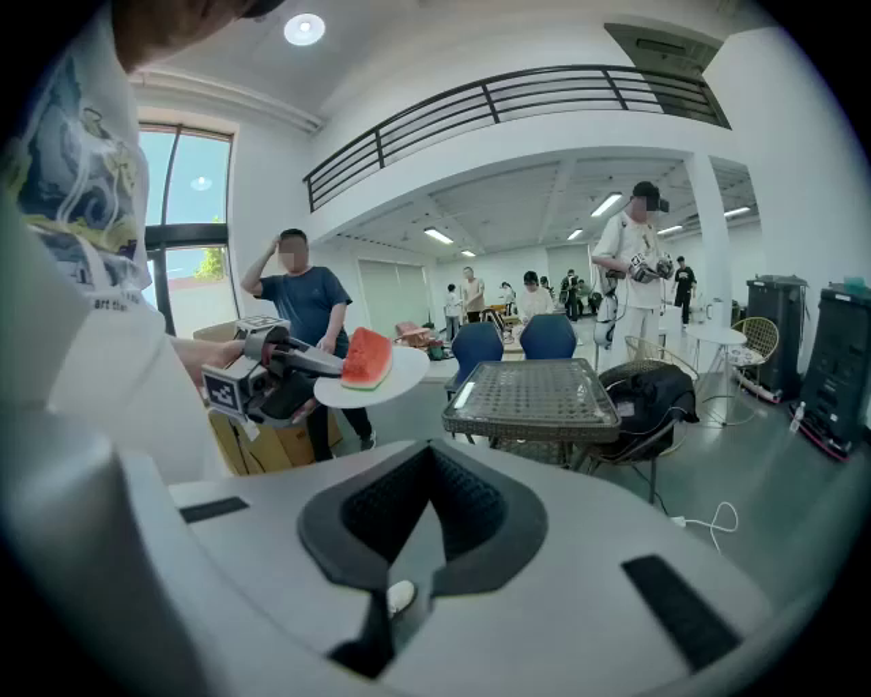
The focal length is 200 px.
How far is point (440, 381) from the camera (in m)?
3.15
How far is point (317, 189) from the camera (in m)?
2.78
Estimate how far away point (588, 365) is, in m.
0.93
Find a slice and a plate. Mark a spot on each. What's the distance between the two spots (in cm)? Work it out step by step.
Slice: pixel (368, 366), depth ≈ 25.4 cm
Plate: pixel (410, 369), depth ≈ 26.6 cm
Difference in the image plane ≈ 5.3 cm
Depth difference = 26.6 - 25.4 = 1.2 cm
Distance = √(difference in the image plane² + depth difference²) = √(5.3² + 1.2²) = 5.4 cm
